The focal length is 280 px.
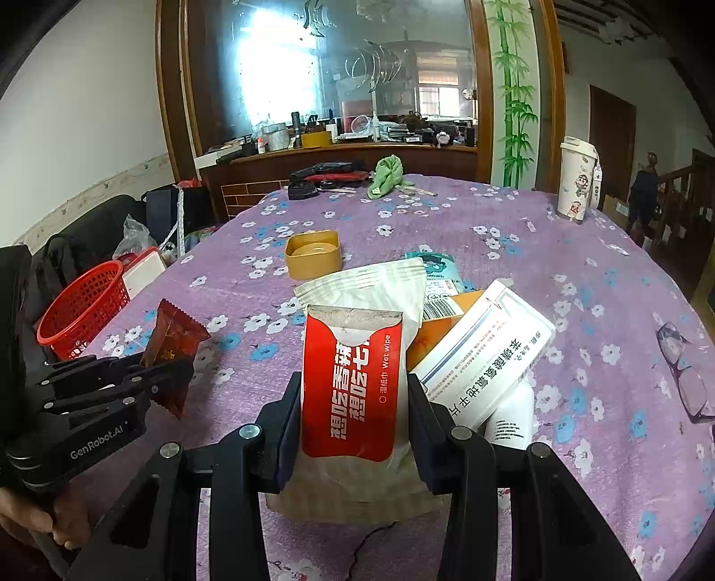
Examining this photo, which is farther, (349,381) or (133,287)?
(133,287)

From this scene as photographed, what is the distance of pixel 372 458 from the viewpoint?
8.9cm

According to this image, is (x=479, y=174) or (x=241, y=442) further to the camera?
(x=479, y=174)

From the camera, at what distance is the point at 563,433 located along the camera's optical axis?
13.1cm

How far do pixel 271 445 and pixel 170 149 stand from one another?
5.415 feet

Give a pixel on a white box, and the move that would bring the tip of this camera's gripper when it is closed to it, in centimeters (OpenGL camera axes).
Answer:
(483,357), offset (7.2, 0.9, -1.0)

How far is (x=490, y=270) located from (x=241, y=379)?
0.29 meters

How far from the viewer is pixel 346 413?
0.308ft

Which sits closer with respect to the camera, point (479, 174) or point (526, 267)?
point (526, 267)

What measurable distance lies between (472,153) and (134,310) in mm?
927

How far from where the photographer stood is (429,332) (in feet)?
0.54

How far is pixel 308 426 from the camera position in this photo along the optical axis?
0.09 m

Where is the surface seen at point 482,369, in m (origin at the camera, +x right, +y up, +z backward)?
(0.071, -0.034, -0.136)

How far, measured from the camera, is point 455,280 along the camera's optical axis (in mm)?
247

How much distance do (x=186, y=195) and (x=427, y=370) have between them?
4.223 feet

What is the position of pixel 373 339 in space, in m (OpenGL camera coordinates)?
(0.008, -0.012, -0.103)

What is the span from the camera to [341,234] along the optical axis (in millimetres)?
393

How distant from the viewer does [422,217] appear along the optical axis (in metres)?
0.42
